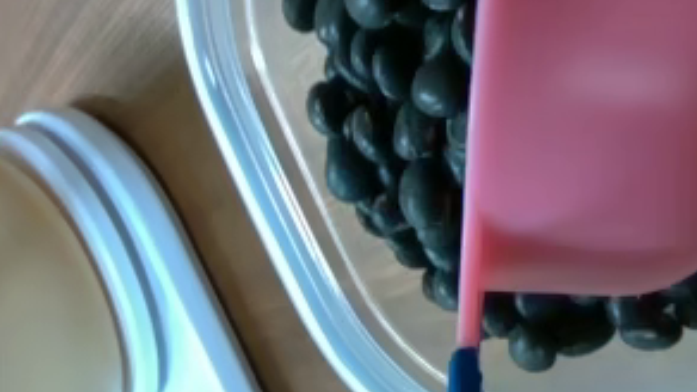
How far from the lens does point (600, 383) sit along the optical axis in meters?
0.197

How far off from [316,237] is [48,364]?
0.602ft

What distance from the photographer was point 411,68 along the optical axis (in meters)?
0.121

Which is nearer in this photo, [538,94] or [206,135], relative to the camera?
[538,94]

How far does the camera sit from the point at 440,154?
0.404 ft

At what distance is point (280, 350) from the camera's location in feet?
1.048

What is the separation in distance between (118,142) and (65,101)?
0.221ft

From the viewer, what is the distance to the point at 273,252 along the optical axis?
0.151m

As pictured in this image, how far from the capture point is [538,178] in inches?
3.43

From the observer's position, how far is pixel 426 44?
0.392 feet

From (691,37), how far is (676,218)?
0.84 inches

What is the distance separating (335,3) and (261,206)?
4.2 cm

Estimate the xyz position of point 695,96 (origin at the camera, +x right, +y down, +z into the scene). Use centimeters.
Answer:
(4.0, -1.1, 8.4)

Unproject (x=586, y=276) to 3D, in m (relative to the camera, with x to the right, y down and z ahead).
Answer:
(0.030, 0.010, 0.093)

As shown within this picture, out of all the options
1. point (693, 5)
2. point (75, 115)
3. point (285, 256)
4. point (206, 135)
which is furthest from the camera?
point (75, 115)

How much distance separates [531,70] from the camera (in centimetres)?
8.4

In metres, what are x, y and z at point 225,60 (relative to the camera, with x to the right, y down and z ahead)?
(-0.022, -0.024, 0.147)

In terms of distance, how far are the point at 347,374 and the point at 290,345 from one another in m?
0.171

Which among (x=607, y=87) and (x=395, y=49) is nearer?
(x=607, y=87)

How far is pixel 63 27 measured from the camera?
1.192 ft

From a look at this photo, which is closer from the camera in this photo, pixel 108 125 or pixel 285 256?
pixel 285 256

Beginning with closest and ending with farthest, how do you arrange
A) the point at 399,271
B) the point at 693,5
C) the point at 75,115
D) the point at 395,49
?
1. the point at 693,5
2. the point at 395,49
3. the point at 399,271
4. the point at 75,115

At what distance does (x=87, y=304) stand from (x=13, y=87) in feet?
0.565
